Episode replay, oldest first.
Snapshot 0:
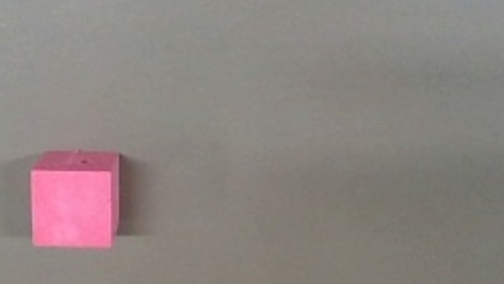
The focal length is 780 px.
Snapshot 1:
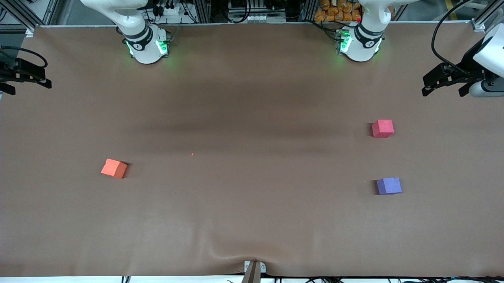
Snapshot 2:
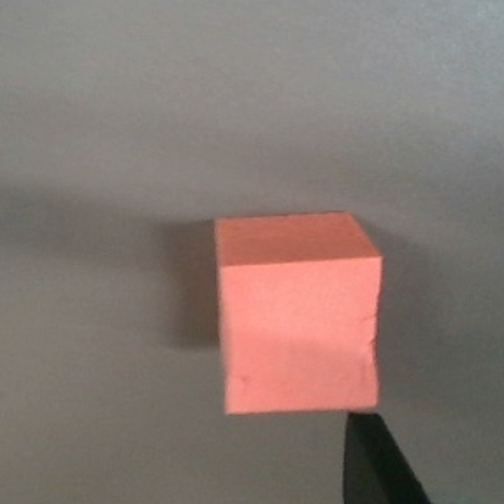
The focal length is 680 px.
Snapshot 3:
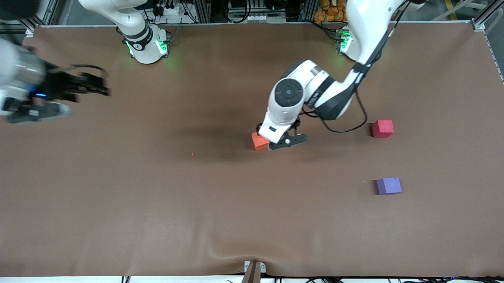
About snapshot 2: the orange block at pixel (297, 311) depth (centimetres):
24
